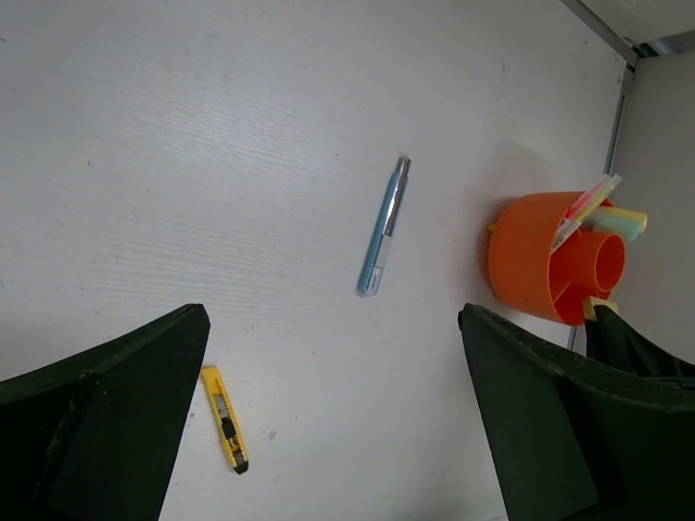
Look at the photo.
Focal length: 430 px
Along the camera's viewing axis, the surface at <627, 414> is 6 cm out.
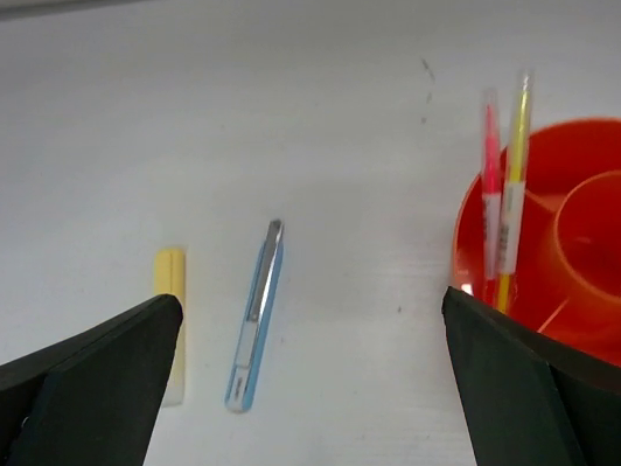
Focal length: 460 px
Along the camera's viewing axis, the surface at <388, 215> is 35 cm out.
